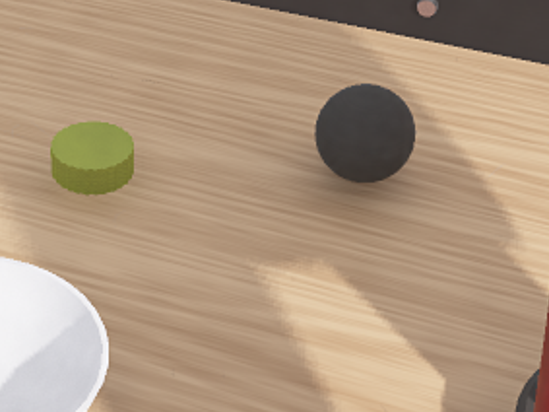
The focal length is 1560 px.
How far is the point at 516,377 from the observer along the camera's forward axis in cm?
79.8

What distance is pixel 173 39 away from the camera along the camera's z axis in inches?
40.60

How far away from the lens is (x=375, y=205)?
902mm

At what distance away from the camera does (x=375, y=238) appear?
878 mm

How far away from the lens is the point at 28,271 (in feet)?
2.54

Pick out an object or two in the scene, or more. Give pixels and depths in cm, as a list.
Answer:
- ball [365, 133]: 87.9 cm
- cap [92, 158]: 89.1 cm
